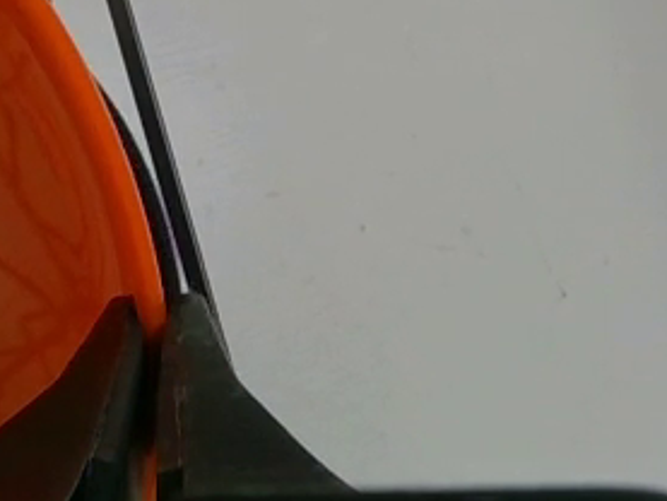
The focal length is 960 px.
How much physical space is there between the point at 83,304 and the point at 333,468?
0.258 m

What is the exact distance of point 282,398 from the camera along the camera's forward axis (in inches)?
15.40

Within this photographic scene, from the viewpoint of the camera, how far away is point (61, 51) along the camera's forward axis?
0.126 m

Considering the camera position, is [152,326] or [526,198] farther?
[526,198]

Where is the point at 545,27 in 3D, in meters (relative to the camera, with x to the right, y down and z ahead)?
(0.109, -0.117, 0.511)

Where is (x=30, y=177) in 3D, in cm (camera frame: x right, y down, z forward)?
(-5.1, -1.2, 15.6)

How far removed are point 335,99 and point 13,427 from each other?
34.8 centimetres

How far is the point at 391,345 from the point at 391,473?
54mm

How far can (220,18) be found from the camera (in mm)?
397

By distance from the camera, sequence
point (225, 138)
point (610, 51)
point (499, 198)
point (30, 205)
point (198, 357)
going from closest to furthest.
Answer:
1. point (198, 357)
2. point (30, 205)
3. point (225, 138)
4. point (499, 198)
5. point (610, 51)

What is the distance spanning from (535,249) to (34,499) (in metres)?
0.431

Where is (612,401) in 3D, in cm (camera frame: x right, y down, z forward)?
(13.7, 7.4, 50.2)

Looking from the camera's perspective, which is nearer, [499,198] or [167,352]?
[167,352]

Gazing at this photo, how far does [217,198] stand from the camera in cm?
38.5

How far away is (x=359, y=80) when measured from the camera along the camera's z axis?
17.13 inches

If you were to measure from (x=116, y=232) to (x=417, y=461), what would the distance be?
12.47 inches

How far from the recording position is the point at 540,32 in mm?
508

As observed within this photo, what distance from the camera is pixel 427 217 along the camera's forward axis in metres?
0.447

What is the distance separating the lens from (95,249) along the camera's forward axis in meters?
0.147

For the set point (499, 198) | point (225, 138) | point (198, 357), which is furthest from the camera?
point (499, 198)

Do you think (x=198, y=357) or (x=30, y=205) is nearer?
(x=198, y=357)

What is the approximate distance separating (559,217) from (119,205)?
394 mm

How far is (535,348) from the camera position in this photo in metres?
0.476
